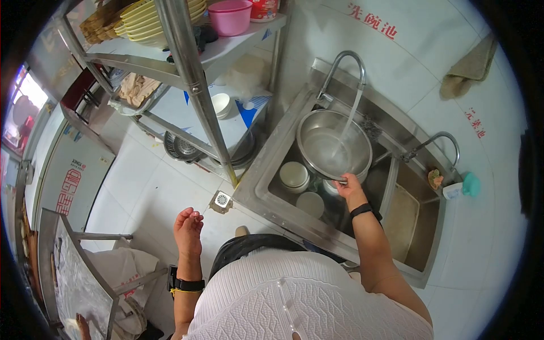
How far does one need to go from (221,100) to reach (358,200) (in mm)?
635

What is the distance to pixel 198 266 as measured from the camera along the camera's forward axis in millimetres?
340

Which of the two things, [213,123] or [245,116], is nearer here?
[213,123]

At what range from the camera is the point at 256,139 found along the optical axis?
111.5cm

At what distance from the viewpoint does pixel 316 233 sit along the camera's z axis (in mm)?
490

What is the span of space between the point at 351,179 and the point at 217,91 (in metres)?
0.77

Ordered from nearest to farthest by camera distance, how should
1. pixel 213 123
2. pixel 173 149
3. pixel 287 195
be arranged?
1. pixel 213 123
2. pixel 287 195
3. pixel 173 149

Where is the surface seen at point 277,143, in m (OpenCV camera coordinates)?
(0.037, -0.103, 0.568)

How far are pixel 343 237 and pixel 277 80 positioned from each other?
772mm

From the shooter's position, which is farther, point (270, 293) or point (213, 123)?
point (213, 123)

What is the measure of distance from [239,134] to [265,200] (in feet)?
1.21

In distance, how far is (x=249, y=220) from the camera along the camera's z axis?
4.183 feet

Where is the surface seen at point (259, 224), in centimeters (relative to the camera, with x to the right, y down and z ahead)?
(-4.9, 37.5, 126.9)

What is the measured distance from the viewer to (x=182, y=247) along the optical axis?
332 mm

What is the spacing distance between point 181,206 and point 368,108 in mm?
1363

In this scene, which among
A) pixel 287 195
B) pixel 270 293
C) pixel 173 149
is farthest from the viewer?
pixel 173 149

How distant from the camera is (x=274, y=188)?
2.627 ft

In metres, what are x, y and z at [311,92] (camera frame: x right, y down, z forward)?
(0.189, -0.343, 0.656)

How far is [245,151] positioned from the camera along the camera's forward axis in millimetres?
1075

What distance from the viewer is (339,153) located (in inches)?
26.33

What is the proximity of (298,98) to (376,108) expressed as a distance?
0.32 meters

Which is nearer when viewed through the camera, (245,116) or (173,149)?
(245,116)

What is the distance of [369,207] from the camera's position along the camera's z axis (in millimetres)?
398
